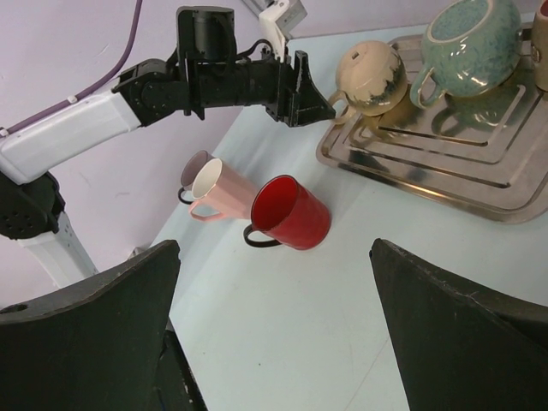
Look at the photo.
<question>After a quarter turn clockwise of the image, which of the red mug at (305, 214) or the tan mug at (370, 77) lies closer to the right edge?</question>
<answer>the tan mug</answer>
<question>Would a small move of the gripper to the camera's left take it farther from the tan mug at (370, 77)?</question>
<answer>yes</answer>
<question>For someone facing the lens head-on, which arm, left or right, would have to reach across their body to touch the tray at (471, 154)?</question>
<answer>right</answer>
